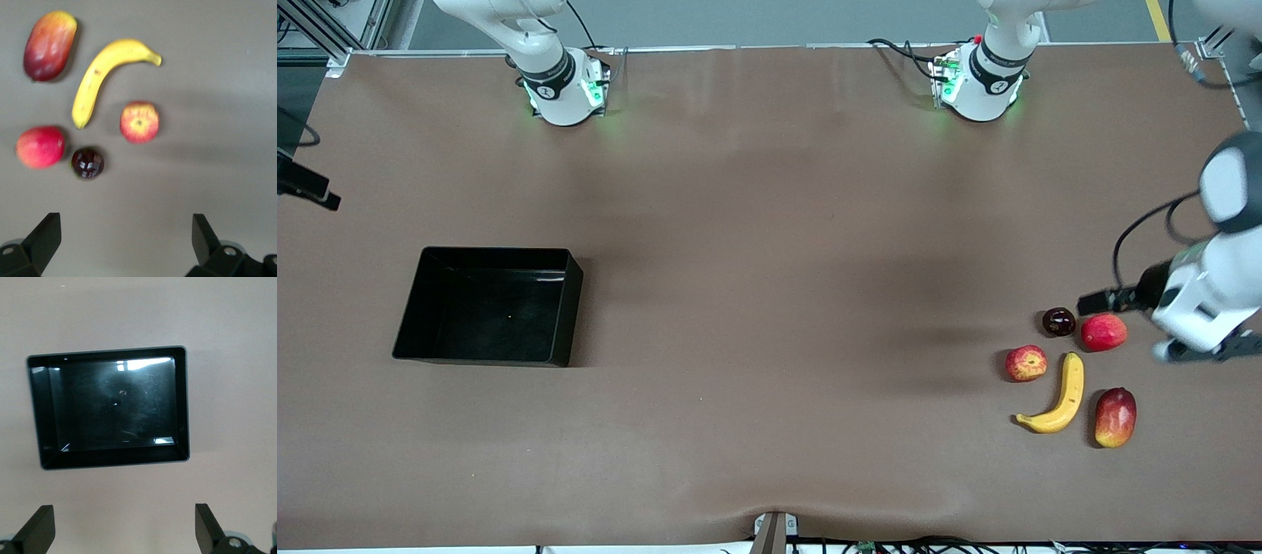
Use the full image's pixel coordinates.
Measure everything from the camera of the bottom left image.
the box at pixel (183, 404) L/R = right
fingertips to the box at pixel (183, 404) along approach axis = 0.380 m
